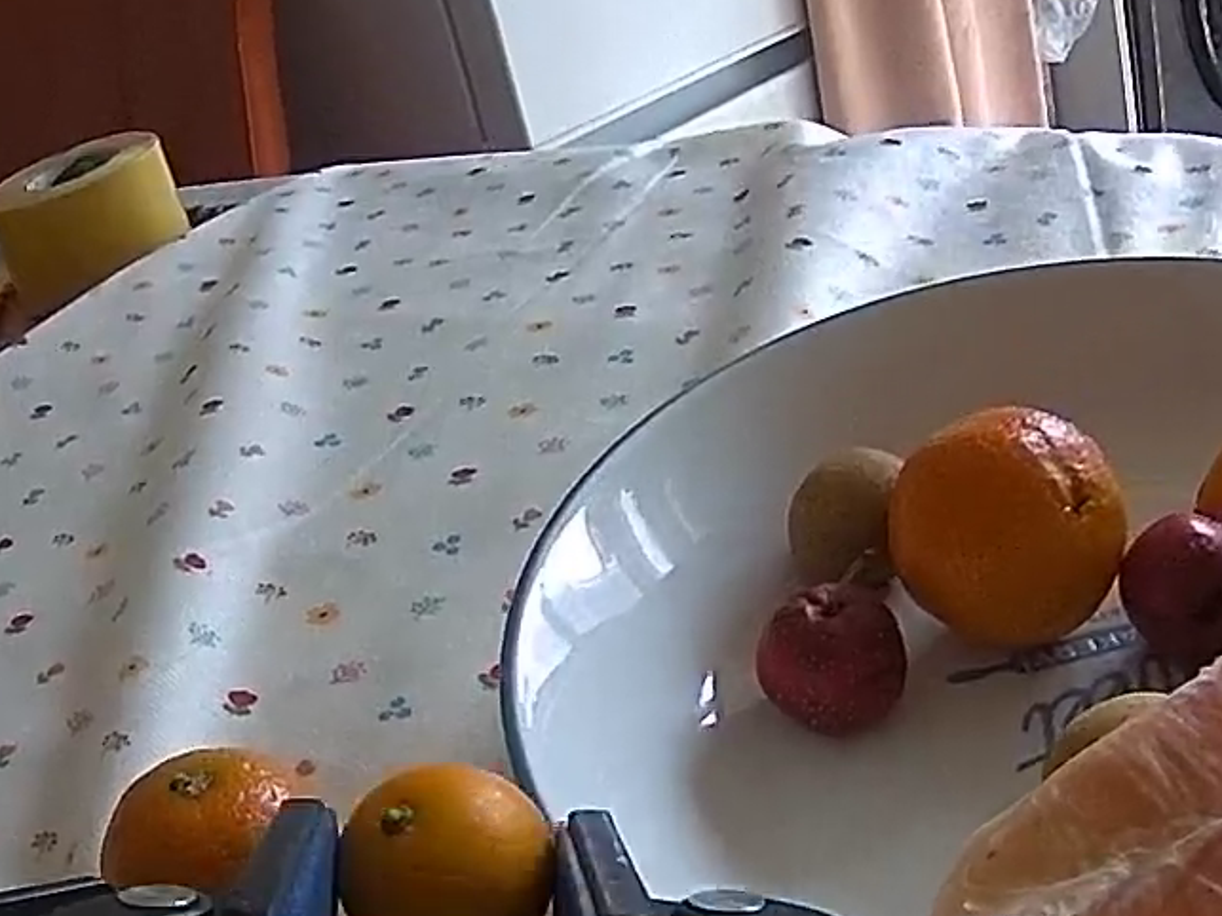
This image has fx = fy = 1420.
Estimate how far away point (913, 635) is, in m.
0.247
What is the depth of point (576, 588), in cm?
24.2
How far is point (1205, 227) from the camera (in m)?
0.364
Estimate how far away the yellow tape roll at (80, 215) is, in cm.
58.0
